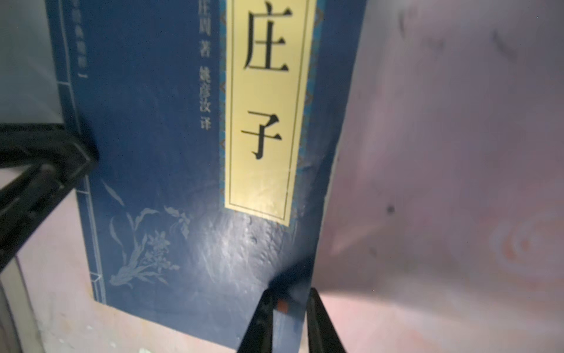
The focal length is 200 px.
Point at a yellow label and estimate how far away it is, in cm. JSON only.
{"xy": [269, 27], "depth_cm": 6.3}
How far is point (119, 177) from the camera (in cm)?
9.5
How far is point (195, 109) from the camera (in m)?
0.077
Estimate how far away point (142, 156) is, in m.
0.088
